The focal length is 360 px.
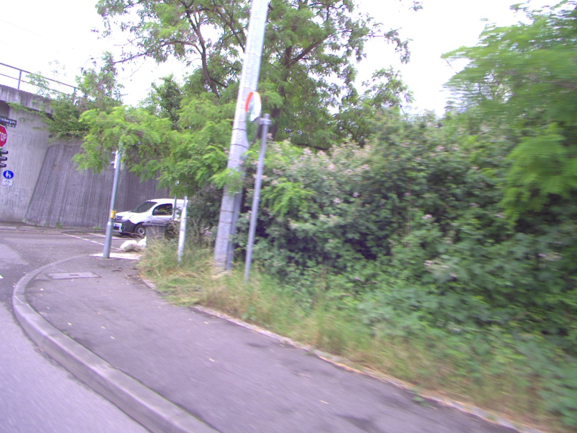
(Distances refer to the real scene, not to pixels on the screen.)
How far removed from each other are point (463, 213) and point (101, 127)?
6.96 meters

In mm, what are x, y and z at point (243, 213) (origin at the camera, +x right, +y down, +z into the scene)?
(-956, -51, 7750)

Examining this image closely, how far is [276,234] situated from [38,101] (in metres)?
17.9

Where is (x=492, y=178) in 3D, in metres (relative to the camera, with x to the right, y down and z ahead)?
(2.84, -0.51, 4.89)

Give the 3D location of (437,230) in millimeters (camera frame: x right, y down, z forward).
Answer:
(2148, 199, 5054)

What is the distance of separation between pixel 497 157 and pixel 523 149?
1667 millimetres

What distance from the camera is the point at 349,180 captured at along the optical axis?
6155 mm

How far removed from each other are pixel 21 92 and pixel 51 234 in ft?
26.4

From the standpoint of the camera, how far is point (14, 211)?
18.0 meters

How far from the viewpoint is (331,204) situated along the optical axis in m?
6.33

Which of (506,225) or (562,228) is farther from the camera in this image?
(506,225)

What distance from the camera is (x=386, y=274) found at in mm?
5756

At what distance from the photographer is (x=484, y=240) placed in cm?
517

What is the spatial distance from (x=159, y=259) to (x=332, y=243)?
361 centimetres

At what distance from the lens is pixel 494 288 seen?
14.3 ft

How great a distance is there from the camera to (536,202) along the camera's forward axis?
4.48 metres

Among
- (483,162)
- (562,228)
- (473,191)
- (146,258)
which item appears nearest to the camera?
(562,228)

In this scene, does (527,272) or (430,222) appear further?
(430,222)

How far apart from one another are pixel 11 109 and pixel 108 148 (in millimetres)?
13760

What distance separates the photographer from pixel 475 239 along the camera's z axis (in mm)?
4561

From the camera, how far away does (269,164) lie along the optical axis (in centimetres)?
684

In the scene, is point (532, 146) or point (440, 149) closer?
point (532, 146)

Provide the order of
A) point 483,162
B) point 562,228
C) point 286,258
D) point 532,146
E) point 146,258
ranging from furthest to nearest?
point 146,258 → point 286,258 → point 483,162 → point 562,228 → point 532,146
